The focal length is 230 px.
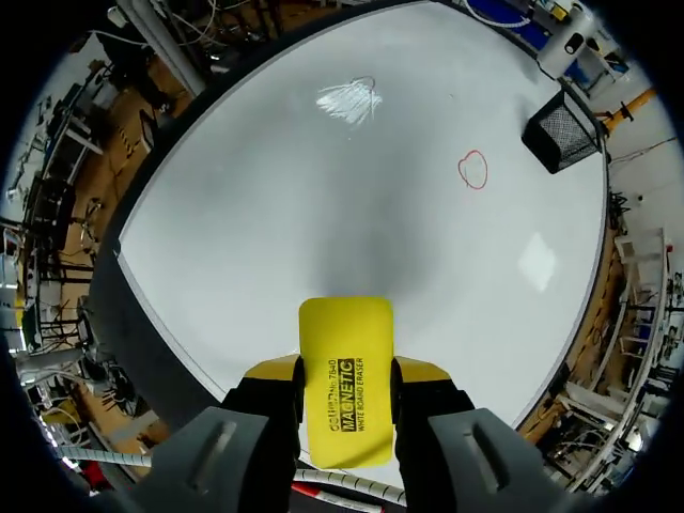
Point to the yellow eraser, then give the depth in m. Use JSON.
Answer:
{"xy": [344, 378], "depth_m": 0.095}

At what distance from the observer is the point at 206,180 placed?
0.657ft

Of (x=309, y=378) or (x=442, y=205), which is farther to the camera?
(x=442, y=205)

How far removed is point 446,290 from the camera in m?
0.188

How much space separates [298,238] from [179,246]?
0.141 metres

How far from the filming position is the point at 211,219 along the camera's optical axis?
197 mm

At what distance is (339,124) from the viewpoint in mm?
202

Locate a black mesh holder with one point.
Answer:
(565, 128)

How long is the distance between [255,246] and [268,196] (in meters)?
0.049

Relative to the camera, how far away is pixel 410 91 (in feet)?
0.675

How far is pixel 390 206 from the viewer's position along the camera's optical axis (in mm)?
195

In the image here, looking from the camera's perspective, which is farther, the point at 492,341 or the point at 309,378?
the point at 492,341

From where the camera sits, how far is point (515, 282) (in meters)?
0.188

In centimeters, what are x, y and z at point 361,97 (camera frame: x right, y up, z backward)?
(1.6, 18.4, -20.5)

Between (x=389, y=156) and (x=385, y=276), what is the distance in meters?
0.114

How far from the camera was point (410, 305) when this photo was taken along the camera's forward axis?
0.188 metres

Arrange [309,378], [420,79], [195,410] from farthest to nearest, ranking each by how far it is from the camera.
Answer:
[420,79] > [195,410] > [309,378]

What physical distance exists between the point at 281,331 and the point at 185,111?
0.338 meters

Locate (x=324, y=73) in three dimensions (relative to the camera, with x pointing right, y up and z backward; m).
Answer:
(-0.029, 0.237, -0.210)
